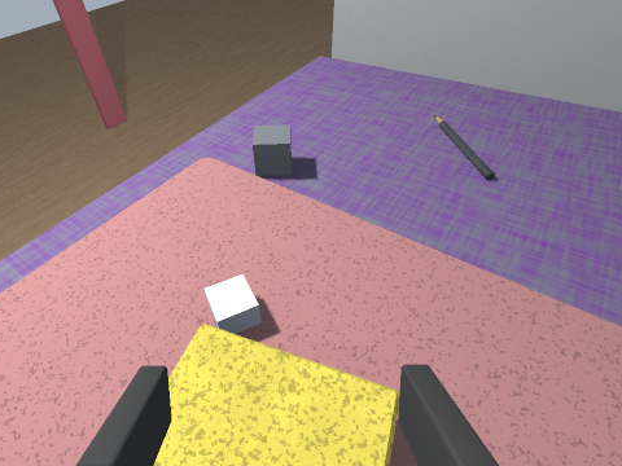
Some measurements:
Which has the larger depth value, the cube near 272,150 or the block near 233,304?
cube
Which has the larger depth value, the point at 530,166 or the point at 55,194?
point at 55,194
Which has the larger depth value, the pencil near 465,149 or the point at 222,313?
pencil near 465,149
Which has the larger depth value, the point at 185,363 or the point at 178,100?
point at 178,100
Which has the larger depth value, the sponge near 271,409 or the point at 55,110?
point at 55,110
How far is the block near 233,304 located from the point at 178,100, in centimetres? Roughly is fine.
243
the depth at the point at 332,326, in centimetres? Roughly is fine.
22
